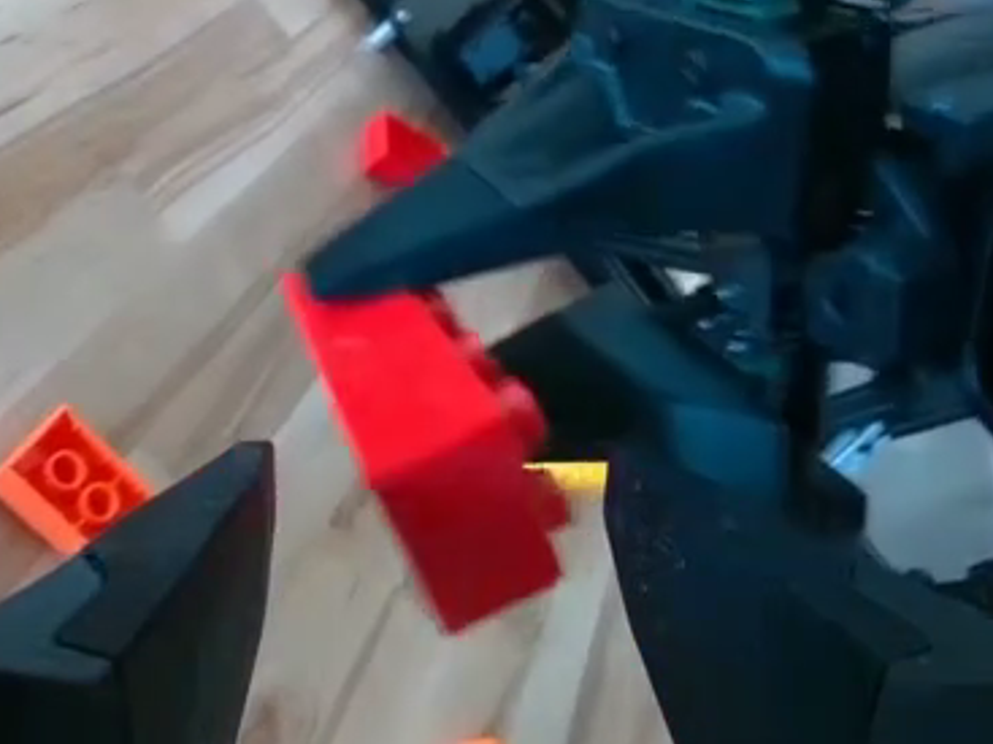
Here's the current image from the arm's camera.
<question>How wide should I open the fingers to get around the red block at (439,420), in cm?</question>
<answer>Roughly 2.3 cm</answer>
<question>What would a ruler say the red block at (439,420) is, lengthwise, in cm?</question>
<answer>Roughly 4.9 cm</answer>
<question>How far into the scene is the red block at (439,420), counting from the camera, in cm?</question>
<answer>Roughly 11.3 cm</answer>
